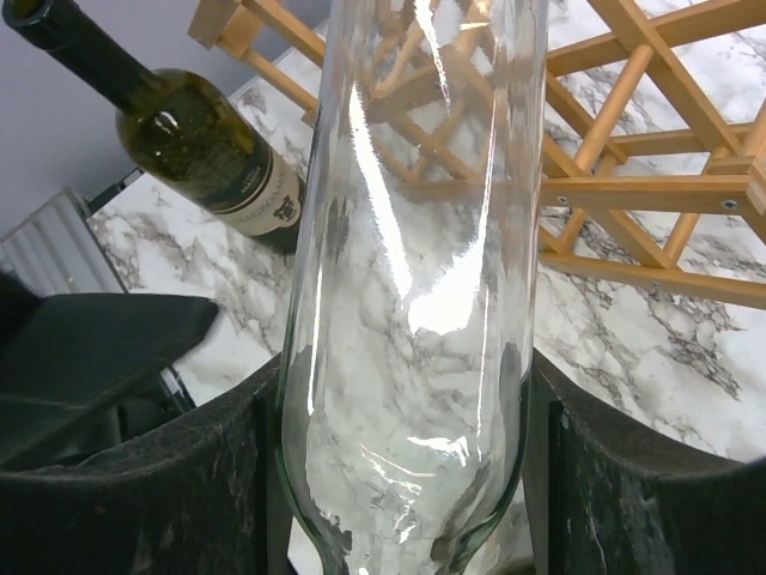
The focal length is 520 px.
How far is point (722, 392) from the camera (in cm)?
41.8
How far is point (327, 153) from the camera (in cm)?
12.2
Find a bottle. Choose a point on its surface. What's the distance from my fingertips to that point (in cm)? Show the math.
Where the fingertips would meet: at (414, 356), depth ≈ 14.9 cm
Bottle: at (192, 143), depth ≈ 33.7 cm
Ahead = object depth - fingertip depth = 33.7 - 14.9 = 18.8 cm
Right of the fingertips ≈ -15.1 cm
Down from the fingertips ≈ -11.5 cm
Straight-line distance = √(ahead² + right² + down²) = √(18.8² + (-15.1)² + (-11.5)²) = 26.7 cm
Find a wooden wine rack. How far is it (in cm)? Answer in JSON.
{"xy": [734, 188], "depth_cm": 21.9}
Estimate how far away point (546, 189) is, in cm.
32.0
